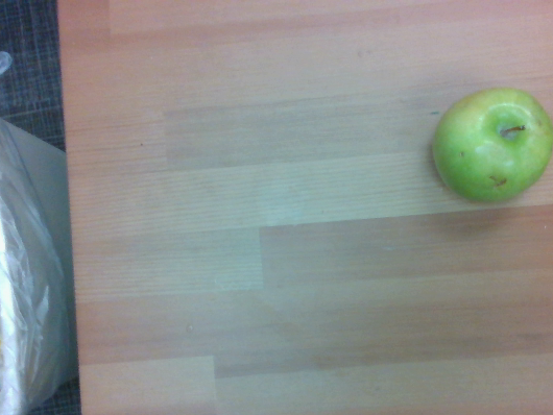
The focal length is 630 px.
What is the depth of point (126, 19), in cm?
44.8
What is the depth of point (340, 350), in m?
0.438
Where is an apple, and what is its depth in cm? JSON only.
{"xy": [494, 138], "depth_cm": 38.0}
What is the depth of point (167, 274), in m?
0.443
